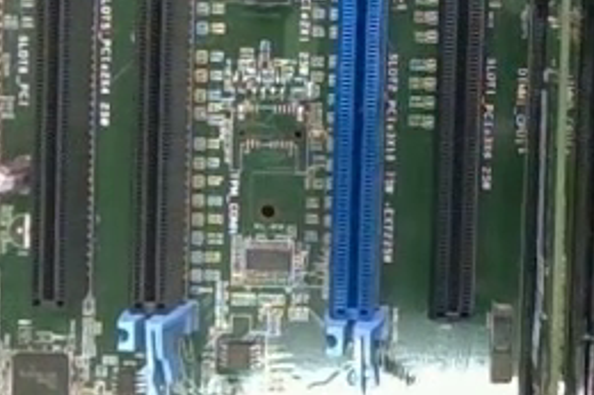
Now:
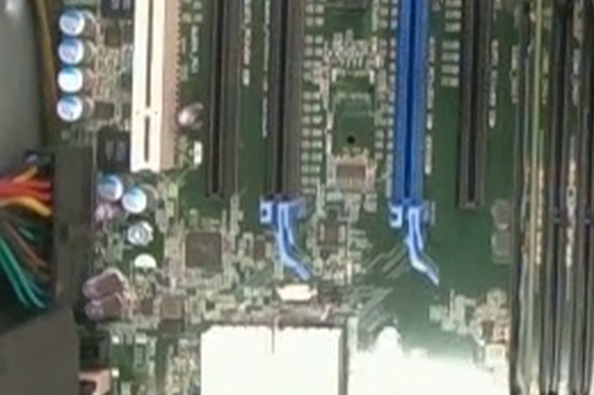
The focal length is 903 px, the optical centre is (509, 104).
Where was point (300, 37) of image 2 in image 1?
[186, 53]
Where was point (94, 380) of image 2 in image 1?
out of view
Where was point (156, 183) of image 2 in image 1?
out of view
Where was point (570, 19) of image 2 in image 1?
out of view
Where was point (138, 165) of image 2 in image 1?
out of view
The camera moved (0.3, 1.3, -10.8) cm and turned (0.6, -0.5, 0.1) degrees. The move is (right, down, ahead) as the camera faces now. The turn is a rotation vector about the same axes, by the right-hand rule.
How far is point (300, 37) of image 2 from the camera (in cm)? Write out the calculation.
Match in image 1: (186, 53)
Lens distortion: small
Corrected for the turn = (186, 53) rotated by (-0.6, 0.5, -0.1) degrees = (195, 63)
Parallax in x = 195 - 300 = -105 px
Pixels from centre = 195 - 509 = -314 px
Depth = (focal length * move right - pixels from centre * move ahead) / parallax = (903 * 0.3 - (-314) * (-10.8)) / (-105) = (270.9 - 3391.2) / (-105) = -3120.3 / (-105) = 29.7 cm
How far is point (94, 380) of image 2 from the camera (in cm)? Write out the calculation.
Match in image 1: out of view, so can't triangulate
Depth by eye: about 29.4 cm
